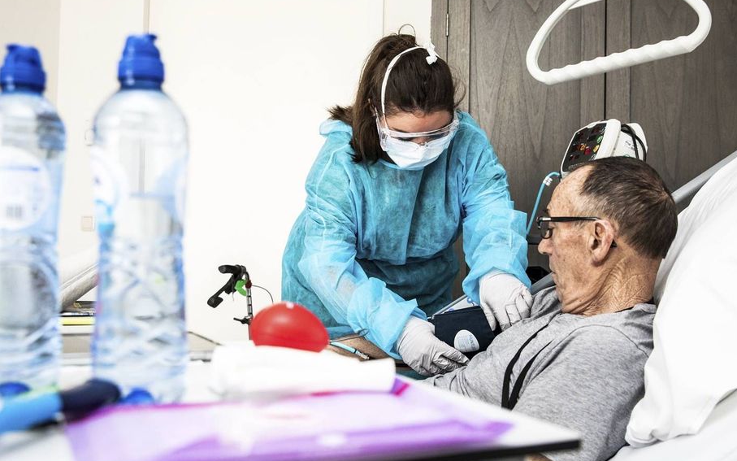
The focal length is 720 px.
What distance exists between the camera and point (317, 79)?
3820 mm

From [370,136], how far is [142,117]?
4.29 feet

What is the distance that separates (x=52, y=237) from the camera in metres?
0.60

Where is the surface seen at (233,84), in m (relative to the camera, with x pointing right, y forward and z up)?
(-0.72, 3.82, 0.77)

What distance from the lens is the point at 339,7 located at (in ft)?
12.5

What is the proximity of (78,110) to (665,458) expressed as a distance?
344 cm

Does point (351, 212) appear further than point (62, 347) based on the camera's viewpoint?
Yes

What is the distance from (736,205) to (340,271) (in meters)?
0.92

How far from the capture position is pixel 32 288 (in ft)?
1.96

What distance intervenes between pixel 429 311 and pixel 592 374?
38.8 inches

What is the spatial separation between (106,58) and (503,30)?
2.15 m

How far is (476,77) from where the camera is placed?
9.32 feet

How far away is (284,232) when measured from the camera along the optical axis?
3.83 metres

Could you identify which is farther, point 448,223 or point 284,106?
point 284,106

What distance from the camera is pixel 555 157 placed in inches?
110

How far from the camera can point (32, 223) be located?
0.57 m

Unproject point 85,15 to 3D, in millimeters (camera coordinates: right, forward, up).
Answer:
(-1478, 3759, 1125)

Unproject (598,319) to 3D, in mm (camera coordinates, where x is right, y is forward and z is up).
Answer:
(425, 1319, -164)

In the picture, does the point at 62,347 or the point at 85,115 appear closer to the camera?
the point at 62,347

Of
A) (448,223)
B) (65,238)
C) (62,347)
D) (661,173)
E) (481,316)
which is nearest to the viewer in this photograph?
(62,347)

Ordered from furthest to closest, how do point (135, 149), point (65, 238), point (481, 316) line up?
point (65, 238) → point (481, 316) → point (135, 149)

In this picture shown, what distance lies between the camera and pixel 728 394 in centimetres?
112

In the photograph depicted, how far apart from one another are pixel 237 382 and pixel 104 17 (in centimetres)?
365
